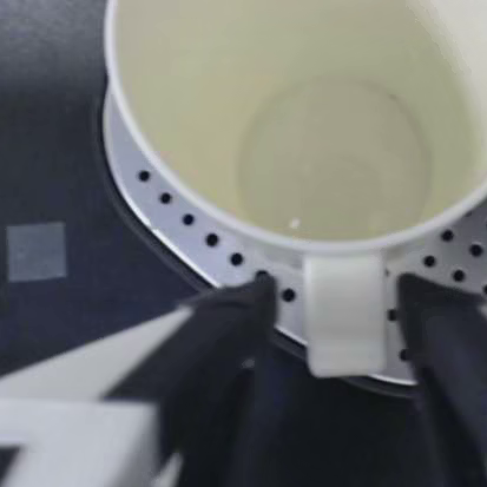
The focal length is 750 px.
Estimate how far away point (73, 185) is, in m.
0.251
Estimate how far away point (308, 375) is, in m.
0.241
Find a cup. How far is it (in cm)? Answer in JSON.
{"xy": [336, 129], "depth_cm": 20.2}
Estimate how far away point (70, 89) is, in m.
0.255
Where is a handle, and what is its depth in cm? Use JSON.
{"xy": [344, 285], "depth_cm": 13.4}
